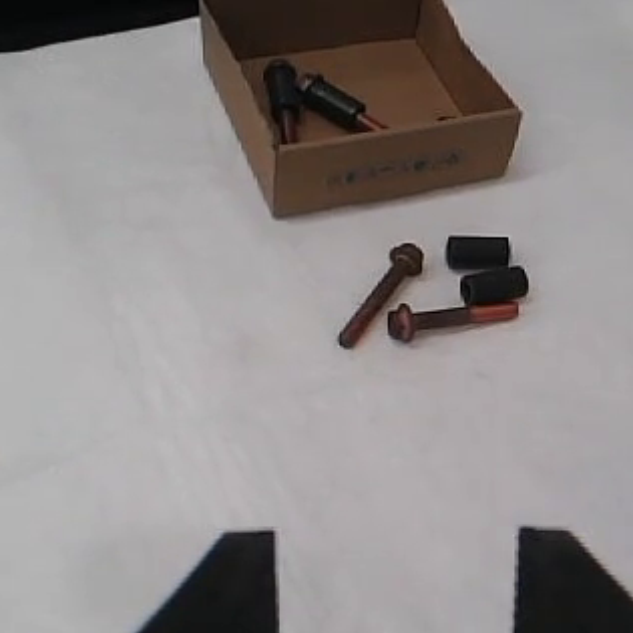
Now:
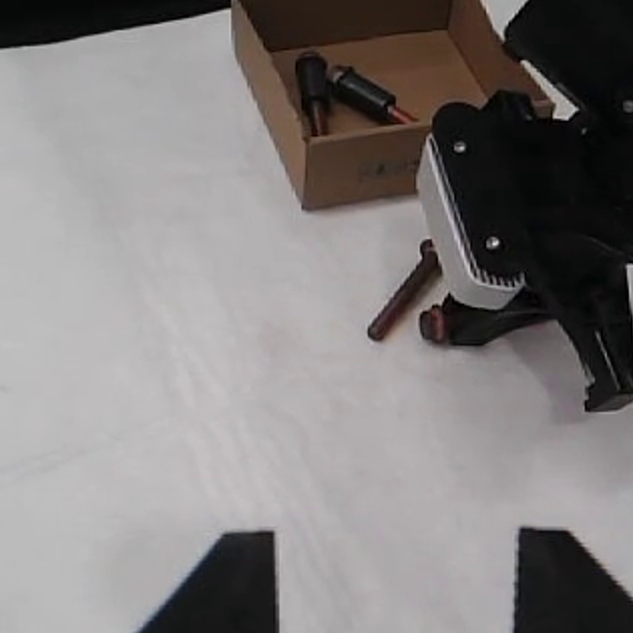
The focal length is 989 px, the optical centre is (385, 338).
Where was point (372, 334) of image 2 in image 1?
[343, 342]
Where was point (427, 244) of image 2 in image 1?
[396, 250]
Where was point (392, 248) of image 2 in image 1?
[363, 255]
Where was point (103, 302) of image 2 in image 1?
[73, 312]
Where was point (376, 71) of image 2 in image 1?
[345, 79]
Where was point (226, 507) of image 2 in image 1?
[198, 516]
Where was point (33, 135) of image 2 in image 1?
[1, 145]
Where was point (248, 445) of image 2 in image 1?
[220, 453]
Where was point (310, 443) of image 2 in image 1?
[282, 451]
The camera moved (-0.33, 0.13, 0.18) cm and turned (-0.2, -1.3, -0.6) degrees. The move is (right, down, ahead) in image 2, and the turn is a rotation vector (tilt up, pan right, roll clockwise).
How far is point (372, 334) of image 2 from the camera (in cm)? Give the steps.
Same point in image 1: (343, 342)
Lens distortion: small
Corrected for the turn = (343, 342) rotated by (0.2, 1.3, 0.6) degrees = (365, 338)
Disparity in x = 365 − 372 = -7 px, too small to triangulate
Depth by eye ≈ 48.8 cm
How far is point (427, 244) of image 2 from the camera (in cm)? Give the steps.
Same point in image 1: (396, 250)
Lens distortion: small
Corrected for the turn = (396, 250) rotated by (0.2, 1.3, 0.6) degrees = (419, 247)
Disparity in x = 419 − 427 = -8 px, too small to triangulate
Depth by eye ≈ 52.3 cm
